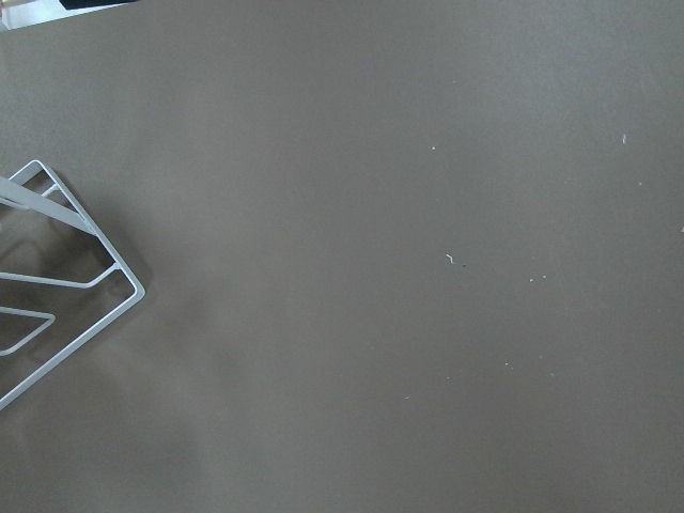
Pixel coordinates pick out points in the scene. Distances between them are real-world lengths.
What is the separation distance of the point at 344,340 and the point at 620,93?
0.290 metres

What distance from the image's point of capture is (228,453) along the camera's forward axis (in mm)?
346

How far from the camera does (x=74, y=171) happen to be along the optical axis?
383 millimetres

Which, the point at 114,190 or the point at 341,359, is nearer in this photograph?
the point at 341,359

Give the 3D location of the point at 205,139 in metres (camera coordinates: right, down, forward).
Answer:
(-0.106, -0.093, 0.386)

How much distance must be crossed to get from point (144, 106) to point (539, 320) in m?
0.342

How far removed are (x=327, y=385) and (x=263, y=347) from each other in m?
0.053

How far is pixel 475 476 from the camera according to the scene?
0.343m

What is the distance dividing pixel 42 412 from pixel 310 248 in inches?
8.79

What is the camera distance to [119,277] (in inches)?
14.39

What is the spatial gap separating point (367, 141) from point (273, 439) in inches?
9.09

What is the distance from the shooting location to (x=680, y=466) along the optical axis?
34.3cm

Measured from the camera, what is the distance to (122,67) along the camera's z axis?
15.65 inches

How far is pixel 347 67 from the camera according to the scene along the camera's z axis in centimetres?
39.6

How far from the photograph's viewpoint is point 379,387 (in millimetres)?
353

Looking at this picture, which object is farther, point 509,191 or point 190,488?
point 509,191

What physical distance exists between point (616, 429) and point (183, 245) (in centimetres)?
33.8

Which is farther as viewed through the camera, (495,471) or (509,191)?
(509,191)

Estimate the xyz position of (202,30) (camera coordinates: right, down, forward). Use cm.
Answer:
(-11.4, -18.6, 40.3)

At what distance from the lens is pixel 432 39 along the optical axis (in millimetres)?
400

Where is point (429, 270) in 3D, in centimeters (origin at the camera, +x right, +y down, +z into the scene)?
(6.4, 0.9, 36.8)
